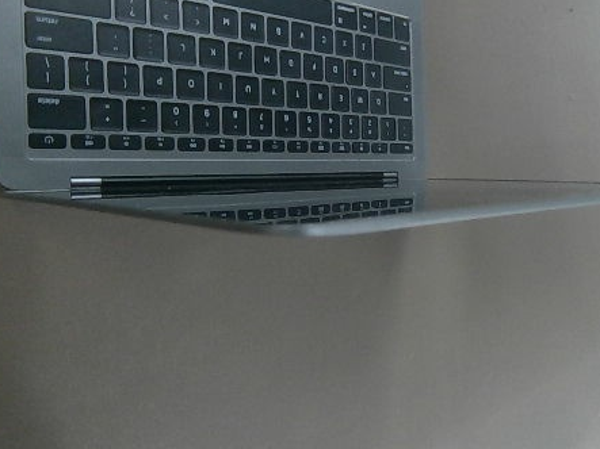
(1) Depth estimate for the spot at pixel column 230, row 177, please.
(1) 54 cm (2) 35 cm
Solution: (2)
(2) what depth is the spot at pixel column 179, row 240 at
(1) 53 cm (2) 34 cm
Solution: (2)
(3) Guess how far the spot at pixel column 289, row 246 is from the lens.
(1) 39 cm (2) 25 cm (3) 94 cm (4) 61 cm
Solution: (1)
